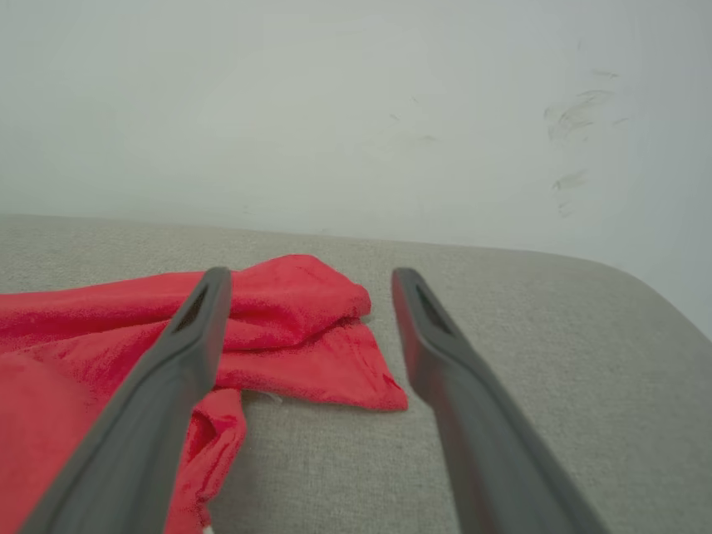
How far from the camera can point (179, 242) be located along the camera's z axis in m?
0.405

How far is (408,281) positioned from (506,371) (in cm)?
21.9

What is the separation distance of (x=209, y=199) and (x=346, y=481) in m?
0.530

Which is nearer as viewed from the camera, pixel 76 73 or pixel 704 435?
pixel 704 435

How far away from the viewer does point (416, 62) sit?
539 mm

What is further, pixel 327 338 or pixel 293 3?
pixel 293 3

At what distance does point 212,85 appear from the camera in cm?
54.5

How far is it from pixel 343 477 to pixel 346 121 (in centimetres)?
48.3

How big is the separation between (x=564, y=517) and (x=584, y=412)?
250 millimetres

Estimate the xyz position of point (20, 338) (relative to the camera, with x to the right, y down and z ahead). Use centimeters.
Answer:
(-22.6, 4.9, 24.6)

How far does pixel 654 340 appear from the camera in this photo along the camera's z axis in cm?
35.0

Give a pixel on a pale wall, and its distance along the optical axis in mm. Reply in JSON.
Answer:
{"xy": [277, 86], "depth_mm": 548}

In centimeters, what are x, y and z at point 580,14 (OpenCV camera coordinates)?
(27.7, -31.3, 51.4)

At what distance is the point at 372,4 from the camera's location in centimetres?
50.2

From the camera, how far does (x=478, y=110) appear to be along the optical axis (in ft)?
1.872

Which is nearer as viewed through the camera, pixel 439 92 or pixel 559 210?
pixel 439 92

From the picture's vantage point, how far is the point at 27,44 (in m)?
0.509

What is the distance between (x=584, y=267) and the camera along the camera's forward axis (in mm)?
467
